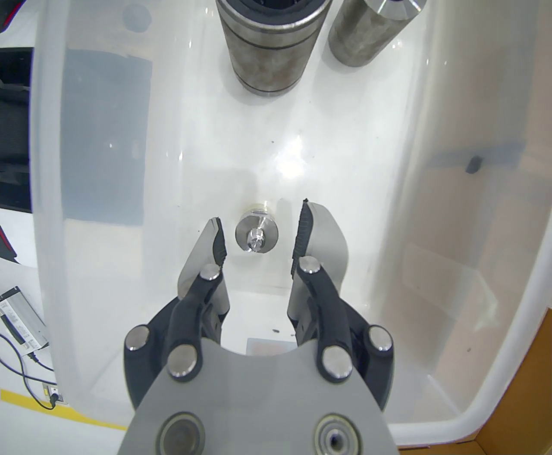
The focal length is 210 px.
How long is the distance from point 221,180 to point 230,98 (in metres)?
0.06

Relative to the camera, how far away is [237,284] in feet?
0.57

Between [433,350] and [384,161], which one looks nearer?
[433,350]

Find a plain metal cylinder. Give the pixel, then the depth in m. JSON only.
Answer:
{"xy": [369, 31], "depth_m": 0.103}

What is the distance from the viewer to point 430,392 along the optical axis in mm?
104

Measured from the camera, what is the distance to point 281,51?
0.09m

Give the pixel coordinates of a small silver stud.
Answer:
[255, 236]

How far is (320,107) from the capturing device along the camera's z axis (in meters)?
0.15

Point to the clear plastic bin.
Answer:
(435, 224)

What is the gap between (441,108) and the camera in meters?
0.13

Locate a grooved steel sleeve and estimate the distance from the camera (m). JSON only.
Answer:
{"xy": [271, 47], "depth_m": 0.087}

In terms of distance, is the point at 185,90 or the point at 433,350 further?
the point at 185,90

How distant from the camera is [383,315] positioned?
166 mm

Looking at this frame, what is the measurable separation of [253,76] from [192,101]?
0.05 meters

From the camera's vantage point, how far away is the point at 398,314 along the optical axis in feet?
0.49

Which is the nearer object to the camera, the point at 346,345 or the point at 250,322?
the point at 346,345

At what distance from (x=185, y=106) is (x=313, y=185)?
109 millimetres

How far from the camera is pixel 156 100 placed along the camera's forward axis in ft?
0.47

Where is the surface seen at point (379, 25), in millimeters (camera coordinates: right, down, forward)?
(57, -99, 97)

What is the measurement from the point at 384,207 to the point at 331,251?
0.09 metres

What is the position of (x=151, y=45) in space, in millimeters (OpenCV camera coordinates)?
(-76, -114, 127)
